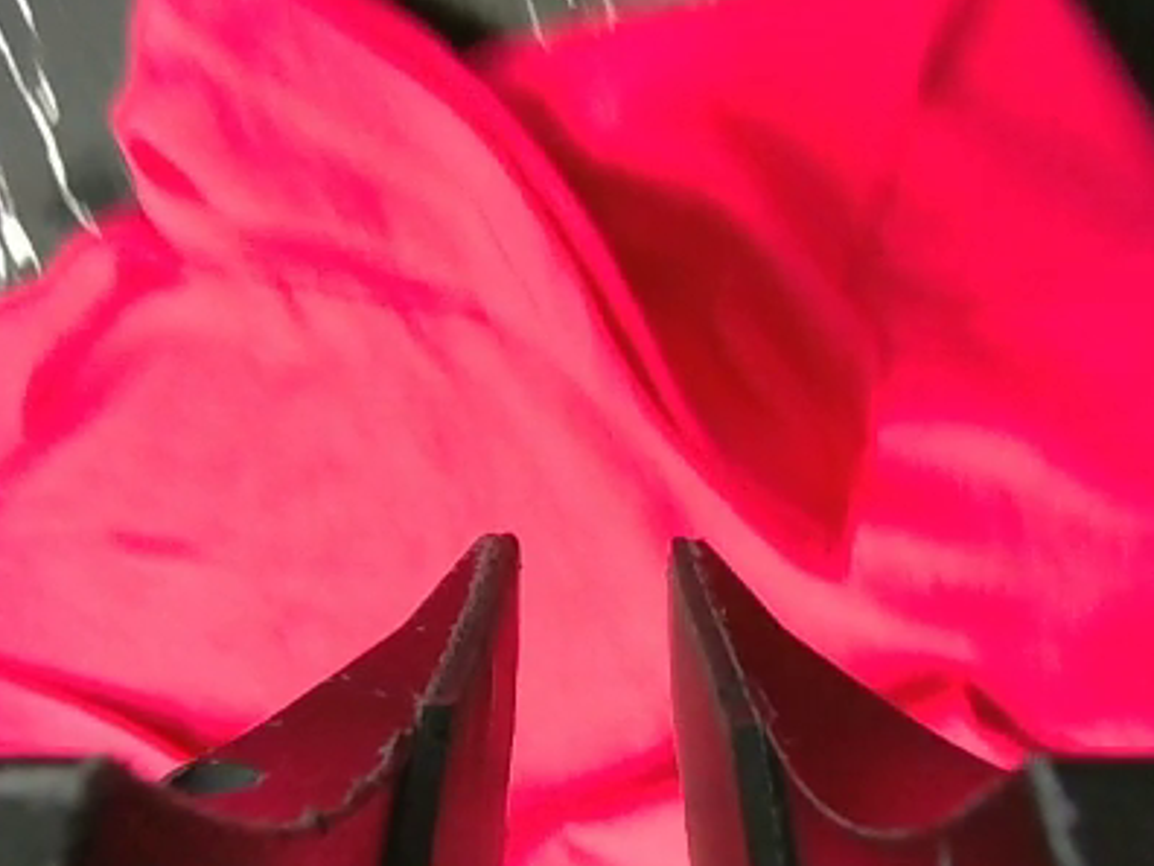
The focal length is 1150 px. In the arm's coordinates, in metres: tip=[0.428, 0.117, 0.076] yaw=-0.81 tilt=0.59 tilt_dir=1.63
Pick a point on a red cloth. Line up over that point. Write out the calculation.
Red cloth: pixel (829, 278)
Where the gripper would land: (720, 405)
Gap right in the picture: about 0.012 m
Gap up in the picture: about 0.019 m
Picture right, in the arm's axes = (cos(yaw), sin(yaw)) = (cos(-0.81), sin(-0.81)) = (0.689, -0.724)
Picture up, in the arm's axes = (-sin(yaw), cos(yaw)) = (0.724, 0.689)
Move = gap right * picture right + gap up * picture up = 0.012 * (0.689, -0.724) + 0.019 * (0.724, 0.689) = (0.022, 0.004) m
Target = tip + move = (0.428, 0.117) + (0.022, 0.004) = (0.450, 0.121) m
Distance to move = sqrt(0.022^2 + 0.004^2) = 0.022 m
Lined up before the move (within 0.02 m)? 0.022 >= 0.02, so no
